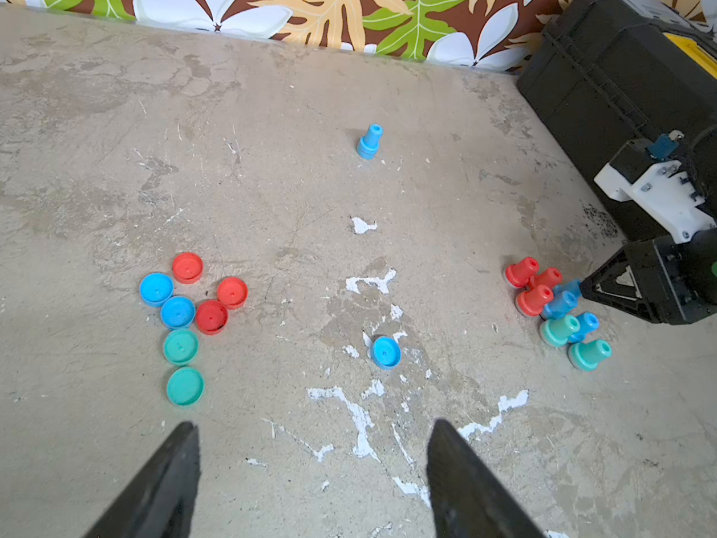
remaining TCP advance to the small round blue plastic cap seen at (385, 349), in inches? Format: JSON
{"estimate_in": 7.9}

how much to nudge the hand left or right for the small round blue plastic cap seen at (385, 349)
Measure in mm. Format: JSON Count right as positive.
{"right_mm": 62}

